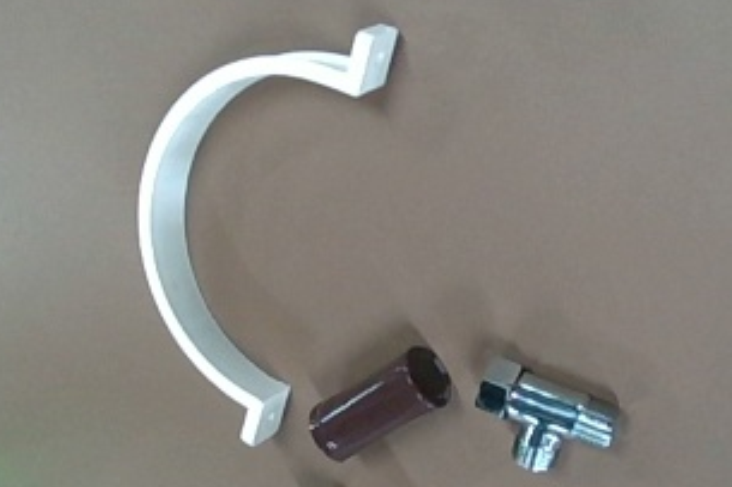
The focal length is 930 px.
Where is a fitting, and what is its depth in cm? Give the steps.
Pixel: (548, 411)
Opposite edges: (523, 466), (559, 384)
Size in the image = √((559 − 523)² + (466 − 384)²) = 90 px
True size ≈ 3.8 cm
Distance = focal length × true size / size in the image = 930 × 3.8 / 90 = 39.3 cm
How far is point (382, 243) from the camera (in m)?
0.406
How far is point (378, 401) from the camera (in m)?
0.402
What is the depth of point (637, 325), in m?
0.377
